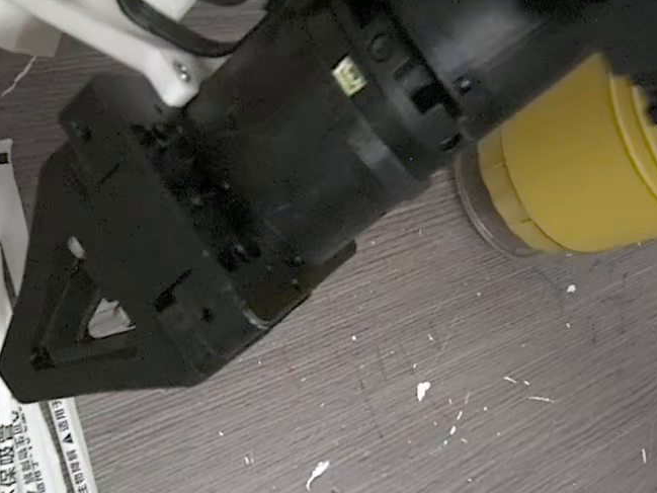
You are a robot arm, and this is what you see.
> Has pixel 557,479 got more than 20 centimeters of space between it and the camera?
Yes.
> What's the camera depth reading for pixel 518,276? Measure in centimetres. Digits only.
41.4
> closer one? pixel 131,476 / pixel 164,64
pixel 164,64
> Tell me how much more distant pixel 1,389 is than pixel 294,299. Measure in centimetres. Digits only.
8.1
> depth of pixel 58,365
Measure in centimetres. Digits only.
20.2
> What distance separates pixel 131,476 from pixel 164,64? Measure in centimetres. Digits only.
17.1
